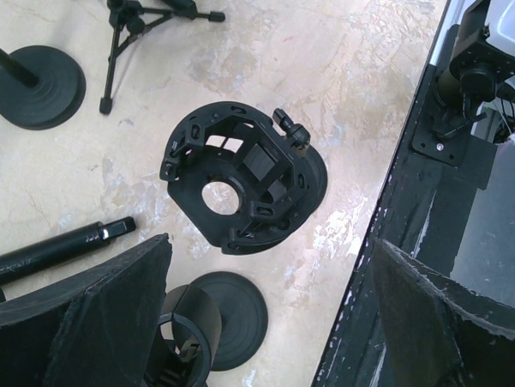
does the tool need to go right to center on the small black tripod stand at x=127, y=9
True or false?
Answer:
False.
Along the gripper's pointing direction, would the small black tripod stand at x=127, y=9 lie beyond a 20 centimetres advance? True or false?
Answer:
True.
